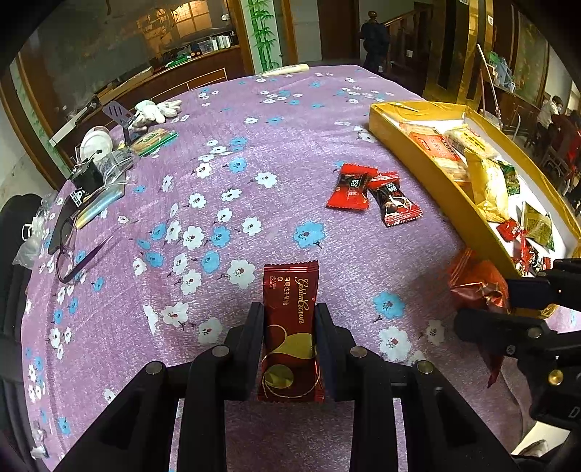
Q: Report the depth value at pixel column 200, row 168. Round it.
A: It's about 9 inches away.
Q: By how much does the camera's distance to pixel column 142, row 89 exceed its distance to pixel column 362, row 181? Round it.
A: Around 20 inches, I think.
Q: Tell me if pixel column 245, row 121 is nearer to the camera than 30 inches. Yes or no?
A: yes
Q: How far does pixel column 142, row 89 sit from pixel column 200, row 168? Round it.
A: Straight line: 40 inches.
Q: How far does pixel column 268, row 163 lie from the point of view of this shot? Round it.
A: Close to 10 inches.
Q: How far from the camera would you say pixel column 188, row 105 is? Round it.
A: About 16 inches from the camera.
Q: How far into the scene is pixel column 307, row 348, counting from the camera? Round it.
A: Approximately 4 inches.
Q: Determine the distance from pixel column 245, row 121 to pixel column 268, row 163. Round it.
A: They're about 6 inches apart.
